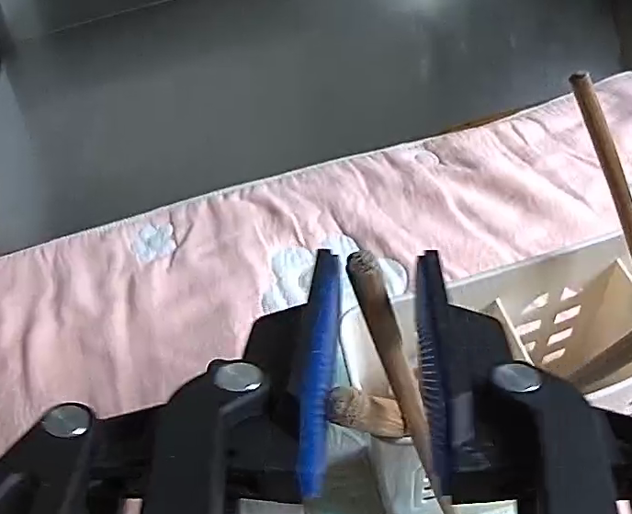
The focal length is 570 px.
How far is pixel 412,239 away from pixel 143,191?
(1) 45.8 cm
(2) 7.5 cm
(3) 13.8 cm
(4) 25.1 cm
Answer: 4
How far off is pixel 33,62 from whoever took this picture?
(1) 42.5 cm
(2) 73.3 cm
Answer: 2
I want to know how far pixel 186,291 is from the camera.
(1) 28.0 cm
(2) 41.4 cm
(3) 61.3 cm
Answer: 2
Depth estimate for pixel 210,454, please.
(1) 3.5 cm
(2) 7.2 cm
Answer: 2
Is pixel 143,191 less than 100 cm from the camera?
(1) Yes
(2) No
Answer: 1
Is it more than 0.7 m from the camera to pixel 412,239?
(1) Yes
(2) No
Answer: 2
